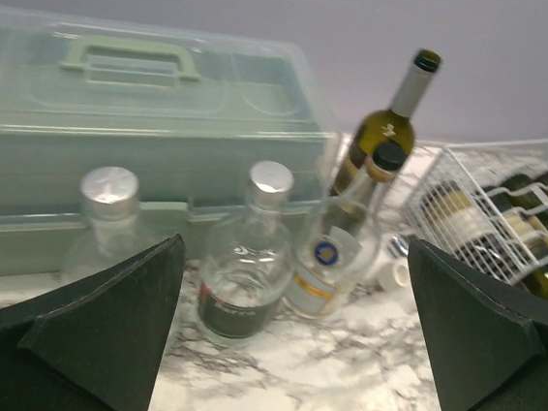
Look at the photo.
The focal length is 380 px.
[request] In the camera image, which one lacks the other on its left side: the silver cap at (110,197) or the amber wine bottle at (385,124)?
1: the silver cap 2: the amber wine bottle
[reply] 1
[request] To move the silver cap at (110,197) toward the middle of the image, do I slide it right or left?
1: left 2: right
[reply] 2
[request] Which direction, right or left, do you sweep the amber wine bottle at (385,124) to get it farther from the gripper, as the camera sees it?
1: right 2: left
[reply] 1
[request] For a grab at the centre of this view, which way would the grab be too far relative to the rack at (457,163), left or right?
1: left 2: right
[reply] 1
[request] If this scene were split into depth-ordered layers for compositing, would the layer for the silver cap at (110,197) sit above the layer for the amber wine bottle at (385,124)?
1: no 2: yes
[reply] 2
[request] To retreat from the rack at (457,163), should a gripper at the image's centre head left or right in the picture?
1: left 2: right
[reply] 1
